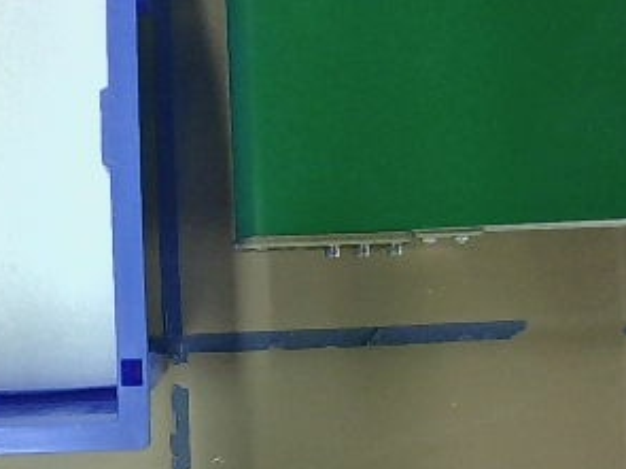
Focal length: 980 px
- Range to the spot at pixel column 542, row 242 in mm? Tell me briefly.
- Looks like 534 millimeters.
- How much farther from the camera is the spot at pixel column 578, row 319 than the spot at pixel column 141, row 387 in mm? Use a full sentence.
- The spot at pixel column 578, row 319 sits 142 millimeters further back.
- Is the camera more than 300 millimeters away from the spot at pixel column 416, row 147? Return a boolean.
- True
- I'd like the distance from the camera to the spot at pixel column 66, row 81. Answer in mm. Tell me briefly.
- 497 millimeters.
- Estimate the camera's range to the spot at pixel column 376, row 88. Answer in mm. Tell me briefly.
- Its depth is about 465 millimeters.
